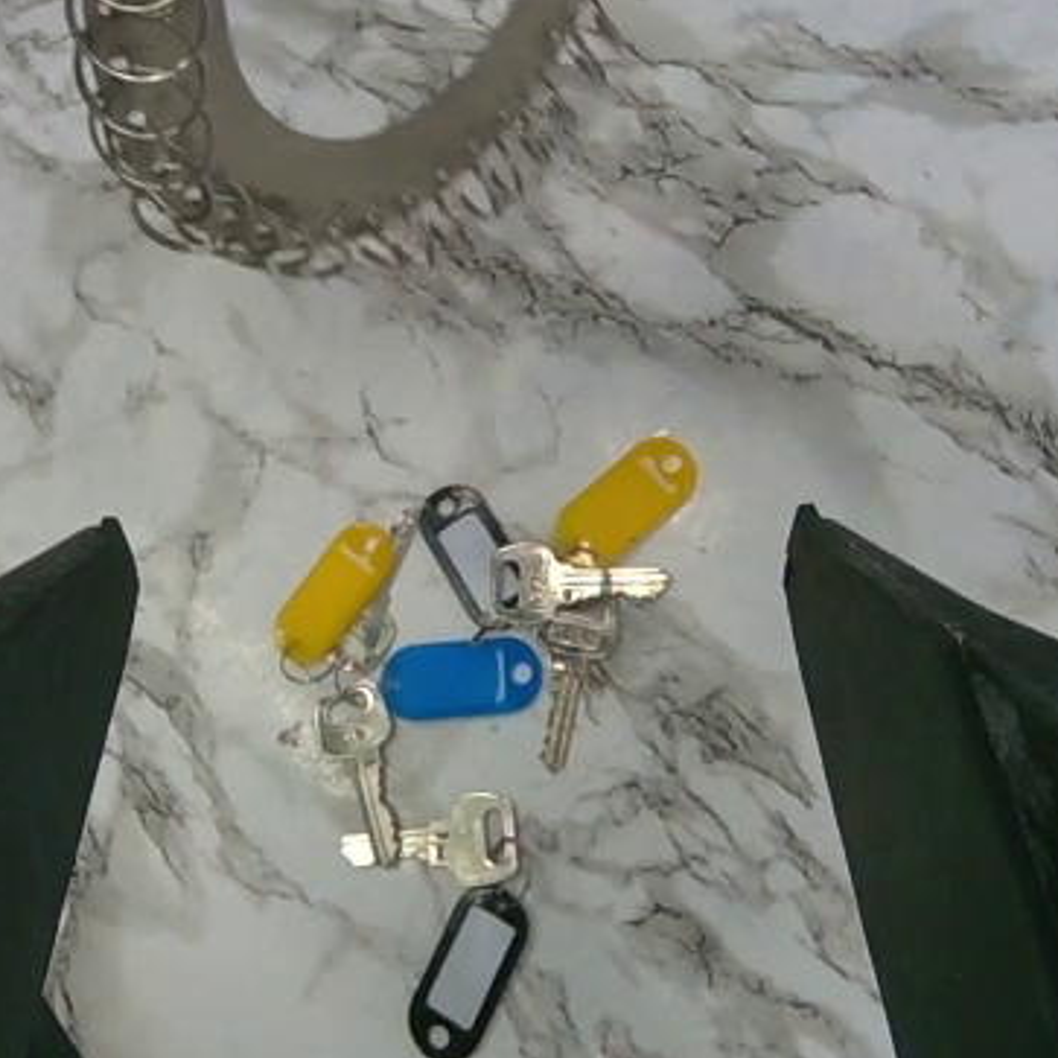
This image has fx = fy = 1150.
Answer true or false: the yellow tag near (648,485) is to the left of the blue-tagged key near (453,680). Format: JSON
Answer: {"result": "false"}
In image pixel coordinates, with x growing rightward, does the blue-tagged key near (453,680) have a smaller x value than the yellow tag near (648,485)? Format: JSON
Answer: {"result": "yes"}
